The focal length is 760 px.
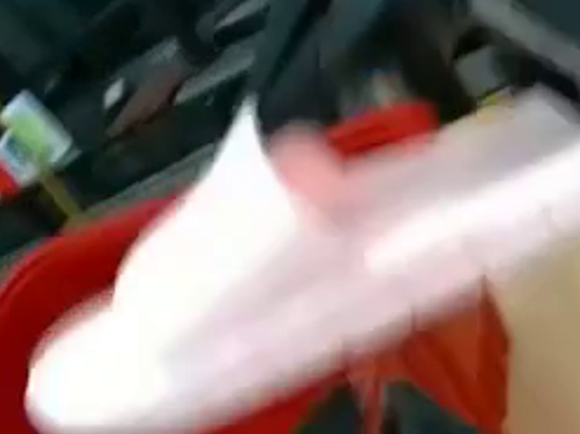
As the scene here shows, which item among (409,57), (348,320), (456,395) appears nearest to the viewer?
(348,320)

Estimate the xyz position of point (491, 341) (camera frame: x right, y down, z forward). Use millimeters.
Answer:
(153, 95, 571)

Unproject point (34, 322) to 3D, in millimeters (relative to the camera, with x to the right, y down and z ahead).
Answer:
(-240, 100, 706)

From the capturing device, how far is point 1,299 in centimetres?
69.8

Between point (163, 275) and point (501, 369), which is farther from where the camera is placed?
point (501, 369)

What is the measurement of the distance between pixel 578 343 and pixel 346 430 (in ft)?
1.774

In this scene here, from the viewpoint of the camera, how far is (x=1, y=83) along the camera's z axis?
364.7 cm

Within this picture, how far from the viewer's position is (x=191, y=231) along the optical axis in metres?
0.242

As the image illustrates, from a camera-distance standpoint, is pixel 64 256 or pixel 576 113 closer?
pixel 576 113

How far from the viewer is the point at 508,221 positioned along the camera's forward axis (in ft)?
0.745

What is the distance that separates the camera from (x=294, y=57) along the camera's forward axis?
26.7cm

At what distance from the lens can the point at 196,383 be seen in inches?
8.91

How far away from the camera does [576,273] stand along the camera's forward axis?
25.11 inches

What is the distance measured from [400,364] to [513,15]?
211 millimetres

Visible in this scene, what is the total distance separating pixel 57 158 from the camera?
2.570 metres

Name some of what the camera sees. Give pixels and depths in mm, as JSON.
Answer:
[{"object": "held slide", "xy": [360, 261], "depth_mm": 231}]

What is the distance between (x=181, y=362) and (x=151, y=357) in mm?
11

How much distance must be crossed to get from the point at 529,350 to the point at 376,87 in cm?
39.5
